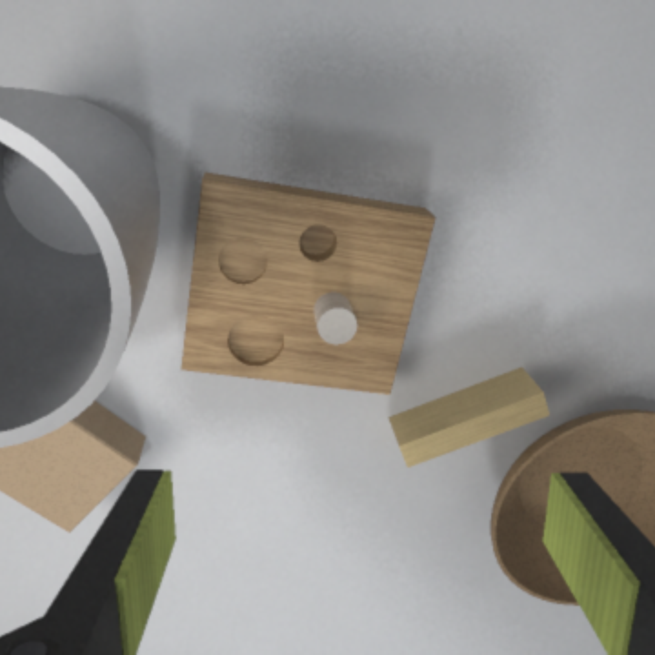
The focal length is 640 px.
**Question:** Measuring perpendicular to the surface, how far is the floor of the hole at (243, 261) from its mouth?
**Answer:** 0.003 m

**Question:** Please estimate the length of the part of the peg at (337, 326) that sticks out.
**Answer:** 0.016 m

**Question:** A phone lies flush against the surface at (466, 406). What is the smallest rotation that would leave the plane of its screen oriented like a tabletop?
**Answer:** 90°

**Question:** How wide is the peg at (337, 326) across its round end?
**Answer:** 0.014 m

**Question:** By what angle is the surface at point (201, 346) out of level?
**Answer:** 0°

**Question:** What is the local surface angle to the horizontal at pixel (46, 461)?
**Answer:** 0°

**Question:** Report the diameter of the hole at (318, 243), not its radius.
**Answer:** 0.014 m

